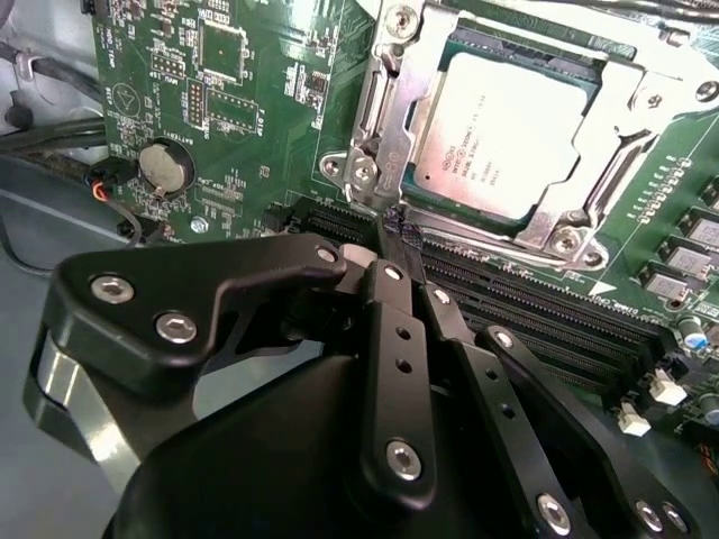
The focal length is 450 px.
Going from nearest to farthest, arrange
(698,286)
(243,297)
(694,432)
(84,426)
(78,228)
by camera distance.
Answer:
(84,426) < (243,297) < (698,286) < (694,432) < (78,228)

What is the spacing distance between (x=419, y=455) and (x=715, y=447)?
0.17 meters

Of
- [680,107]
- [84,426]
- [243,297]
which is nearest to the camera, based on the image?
[84,426]

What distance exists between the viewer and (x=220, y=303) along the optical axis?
8.1 centimetres

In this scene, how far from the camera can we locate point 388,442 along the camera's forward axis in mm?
65

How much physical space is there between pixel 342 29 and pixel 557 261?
0.333 feet

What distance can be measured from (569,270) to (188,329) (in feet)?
0.43

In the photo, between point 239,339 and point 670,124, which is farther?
point 670,124

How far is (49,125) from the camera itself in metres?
0.20

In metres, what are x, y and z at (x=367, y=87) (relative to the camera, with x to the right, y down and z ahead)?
(0.003, -0.054, 0.134)

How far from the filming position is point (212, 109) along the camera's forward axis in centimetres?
15.9

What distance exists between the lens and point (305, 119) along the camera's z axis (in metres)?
0.15

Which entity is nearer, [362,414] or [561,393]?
[362,414]

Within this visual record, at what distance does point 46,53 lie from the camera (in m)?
0.18

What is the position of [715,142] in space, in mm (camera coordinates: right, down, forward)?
(98, -34, 120)

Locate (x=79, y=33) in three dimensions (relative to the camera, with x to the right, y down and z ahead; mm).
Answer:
(-111, -93, 174)

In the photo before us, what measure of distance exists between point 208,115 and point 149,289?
0.349 feet

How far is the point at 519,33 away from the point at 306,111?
0.07 meters

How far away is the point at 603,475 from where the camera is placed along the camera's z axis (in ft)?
0.28

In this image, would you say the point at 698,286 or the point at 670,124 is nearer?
the point at 670,124

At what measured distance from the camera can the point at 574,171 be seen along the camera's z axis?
129 millimetres

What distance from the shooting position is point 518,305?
0.542 ft

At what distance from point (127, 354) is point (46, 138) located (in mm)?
183
